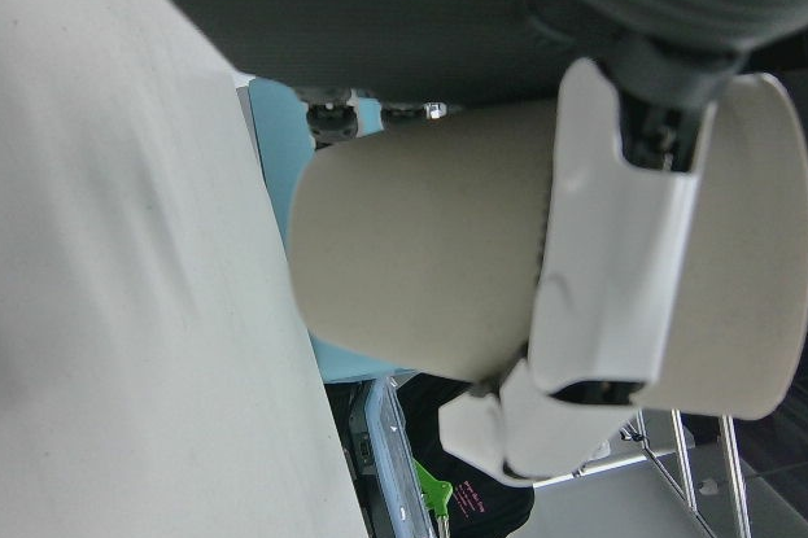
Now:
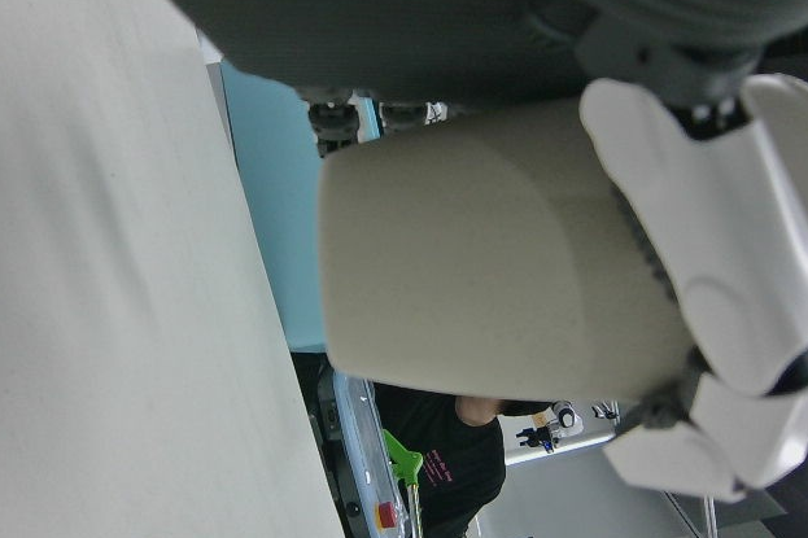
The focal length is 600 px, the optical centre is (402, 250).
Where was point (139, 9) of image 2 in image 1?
[211, 115]
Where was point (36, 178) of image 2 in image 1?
[134, 312]
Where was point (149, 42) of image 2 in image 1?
[221, 145]
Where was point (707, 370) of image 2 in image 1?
on the gripper
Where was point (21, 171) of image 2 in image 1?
[121, 309]
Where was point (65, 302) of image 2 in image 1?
[161, 441]
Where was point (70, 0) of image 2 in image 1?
[156, 121]
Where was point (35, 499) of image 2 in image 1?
out of view
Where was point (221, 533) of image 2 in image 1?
out of view
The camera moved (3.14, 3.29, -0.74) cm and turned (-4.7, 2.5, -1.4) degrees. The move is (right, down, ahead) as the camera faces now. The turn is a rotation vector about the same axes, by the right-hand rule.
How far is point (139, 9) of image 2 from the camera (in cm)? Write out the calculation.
Same point in image 1: (211, 115)
Lens distortion: small
Without the rotation = (211, 115) rotated by (4.7, -2.5, 1.4) degrees = (181, 55)
Disparity in y = 55 − 9 = 46 px
Pixels from centre = 55 − 250 = -195 px
Depth = (focal length × move down − pixels from centre × move ahead) ÷ disparity = (600 × 3.29 − (-195) × (-0.74)) ÷ 46 = (1974 − 144.3) ÷ 46 = 1829.7 ÷ 46 = 39.8 cm
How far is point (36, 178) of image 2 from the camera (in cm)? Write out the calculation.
Same point in image 1: (134, 312)
Lens distortion: small
Without the rotation = (134, 312) rotated by (4.7, -2.5, 1.4) degrees = (102, 256)
Disparity in y = 256 − 178 = 78 px
Pixels from centre = 256 − 250 = 6 px
Depth = (focal length × move down − pixels from centre × move ahead) ÷ disparity = (600 × 3.29 − 6 × (-0.74)) ÷ 78 = (1974 − (-4.44)) ÷ 78 = 1978.44 ÷ 78 = 25.4 cm
